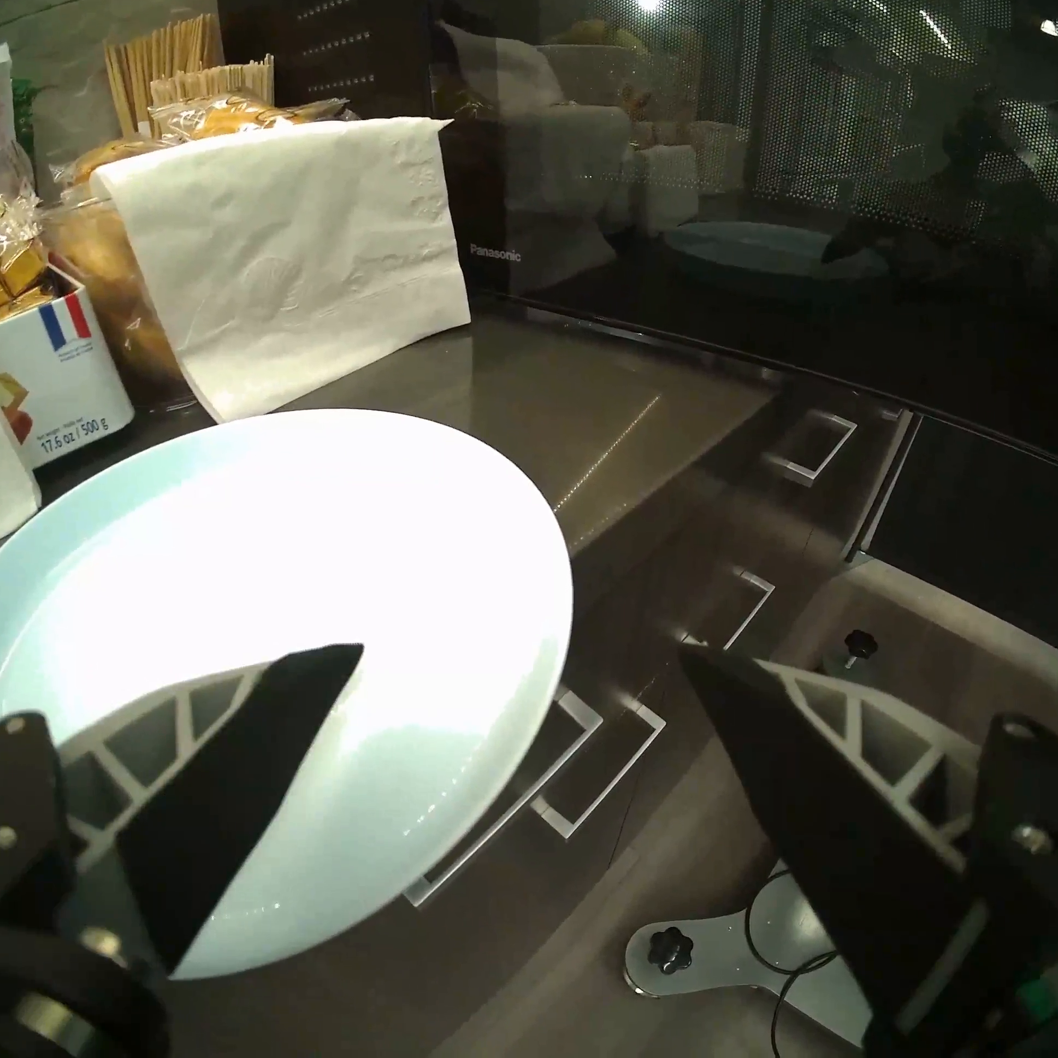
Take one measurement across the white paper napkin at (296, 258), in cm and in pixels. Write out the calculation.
True span ≈ 12.2 cm
Edges: (262, 130), (329, 381)
Apparent span = √((329 - 262)² + (381 - 130)²) = 260 px
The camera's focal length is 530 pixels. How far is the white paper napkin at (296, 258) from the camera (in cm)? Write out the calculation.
Distance from the camera = focal length · true span / apparent span = 530 · 12.2 / 260 = 24.9 cm
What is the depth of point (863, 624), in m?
1.175
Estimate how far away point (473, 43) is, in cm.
25.2
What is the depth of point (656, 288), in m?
0.272
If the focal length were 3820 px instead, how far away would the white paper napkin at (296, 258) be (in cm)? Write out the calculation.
Distance from the camera = focal length · true span / apparent span = 3820 · 12.2 / 260 = 179.2 cm
